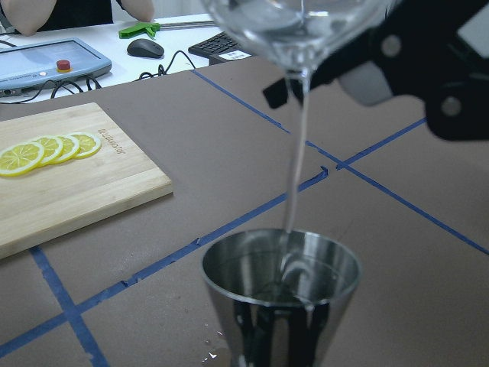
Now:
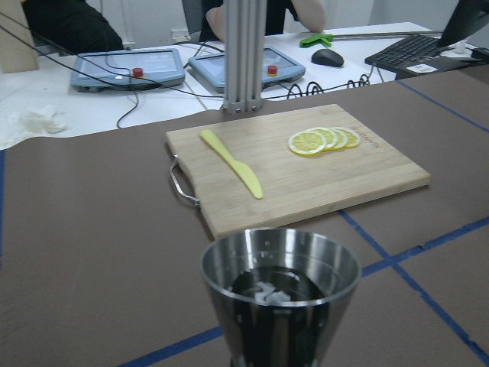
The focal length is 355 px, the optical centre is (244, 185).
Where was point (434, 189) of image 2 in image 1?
[178, 197]
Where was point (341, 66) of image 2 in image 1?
[160, 57]
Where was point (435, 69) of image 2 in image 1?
[248, 55]
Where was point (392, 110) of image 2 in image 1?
[170, 104]
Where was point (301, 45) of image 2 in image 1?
[121, 36]
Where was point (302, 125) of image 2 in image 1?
[30, 133]
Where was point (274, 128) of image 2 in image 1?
out of view
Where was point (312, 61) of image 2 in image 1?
[128, 53]
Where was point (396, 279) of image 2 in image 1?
[68, 340]
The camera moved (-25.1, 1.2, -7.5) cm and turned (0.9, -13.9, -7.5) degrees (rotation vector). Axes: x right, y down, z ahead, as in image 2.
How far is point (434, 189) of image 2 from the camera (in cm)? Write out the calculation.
Match in image 1: (178, 197)
Lens distortion: small
Corrected for the turn = (178, 197) rotated by (-0.9, 13.9, 7.5) degrees = (263, 199)
Disparity in x = 263 − 434 = -171 px
Pixels from centre = 263 − 244 = 19 px
Depth = (focal length × move right − pixels from centre × move ahead) / disparity = (355 × (-25.1) − 19 × (-7.5)) / (-171) = (-8910.5 − (-142.5)) / (-171) = -8768 / (-171) = 51.3 cm
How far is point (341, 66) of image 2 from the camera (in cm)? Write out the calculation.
Match in image 1: (160, 57)
Lens distortion: small
Corrected for the turn = (160, 57) rotated by (-0.9, 13.9, 7.5) degrees = (264, 62)
Disparity in x = 264 − 341 = -77 px
Pixels from centre = 264 − 244 = 20 px
Depth = (focal length × move right − pixels from centre × move ahead) / disparity = (355 × (-25.1) − 20 × (-7.5)) / (-77) = (-8910.5 − (-150)) / (-77) = -8760.5 / (-77) = 113.8 cm
